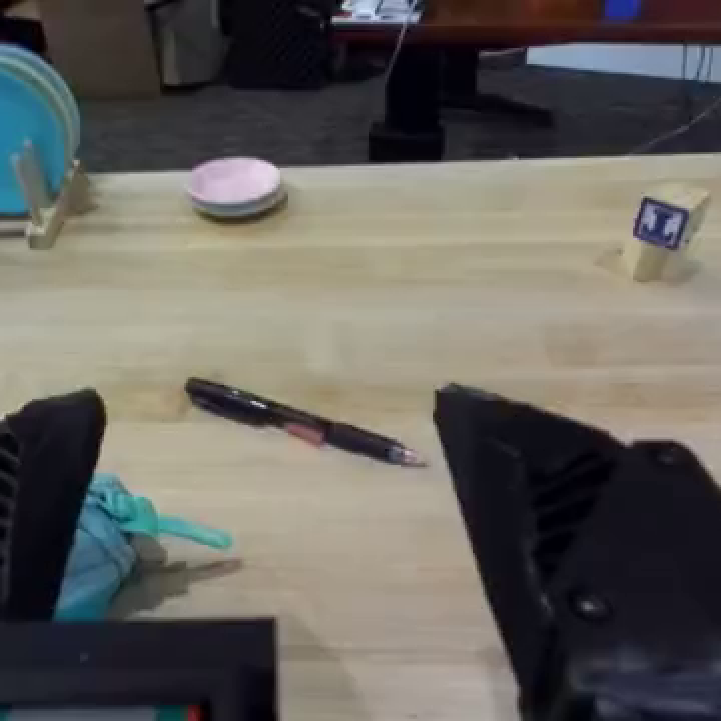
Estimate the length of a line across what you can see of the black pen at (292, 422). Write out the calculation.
Actual size ≈ 14.0 cm
Opposite edges: (186, 389), (423, 464)
Size in pixels = √((423 − 186)² + (464 − 389)²) = 249 px
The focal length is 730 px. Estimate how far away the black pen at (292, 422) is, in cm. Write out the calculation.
Depth = focal length × actual size / size in pixels = 730 × 14.0 / 249 = 41.0 cm
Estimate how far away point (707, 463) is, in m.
0.368
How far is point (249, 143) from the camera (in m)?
2.742
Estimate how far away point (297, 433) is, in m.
0.402
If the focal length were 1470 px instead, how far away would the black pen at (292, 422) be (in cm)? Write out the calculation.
Depth = focal length × actual size / size in pixels = 1470 × 14.0 / 249 = 82.7 cm
